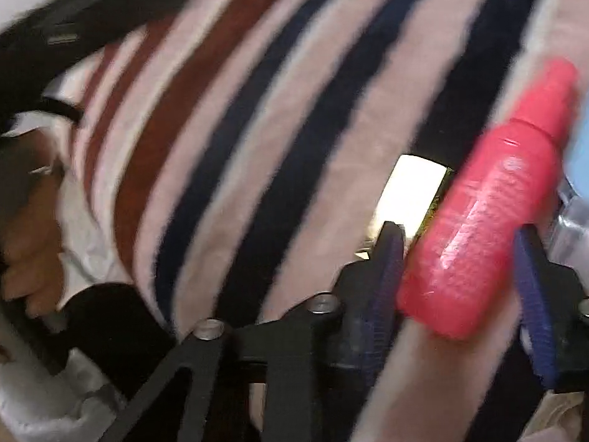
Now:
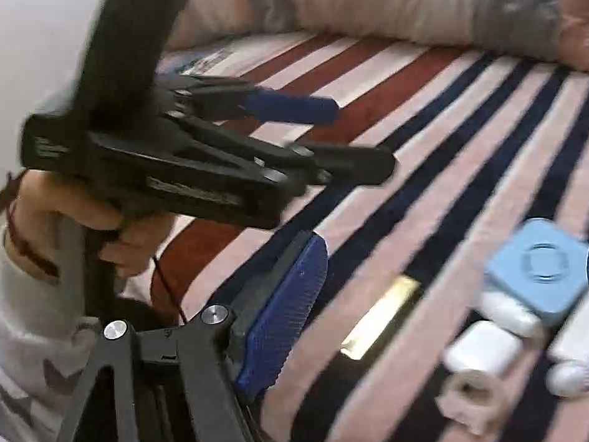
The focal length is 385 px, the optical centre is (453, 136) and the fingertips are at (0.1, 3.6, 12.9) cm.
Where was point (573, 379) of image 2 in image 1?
out of view
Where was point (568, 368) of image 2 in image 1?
out of view
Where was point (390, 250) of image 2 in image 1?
[384, 103]
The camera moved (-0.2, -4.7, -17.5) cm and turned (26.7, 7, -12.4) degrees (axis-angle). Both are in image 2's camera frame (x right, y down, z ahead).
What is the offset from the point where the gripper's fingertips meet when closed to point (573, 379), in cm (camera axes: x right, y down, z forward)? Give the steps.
In image 1: out of view, so can't triangulate
Estimated depth ≈ 21.7 cm
Right of the camera ≈ 8.2 cm
Down from the camera ≈ 16.7 cm
Offset = (right, down, depth) - fingertips = (8.2, 16.7, 21.7) - (0.1, 3.6, 12.9) = (8.1, 13.1, 8.8) cm
Between the fingers? no
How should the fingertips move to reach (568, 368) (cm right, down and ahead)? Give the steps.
In image 1: out of view, so can't triangulate
Estimated depth ≈ 22.3 cm
Right of the camera ≈ 8.0 cm
Down from the camera ≈ 16.0 cm
Offset = (right, down, depth) - fingertips = (8.0, 16.0, 22.3) - (0.1, 3.6, 12.9) = (7.9, 12.4, 9.4) cm
Between the fingers? no
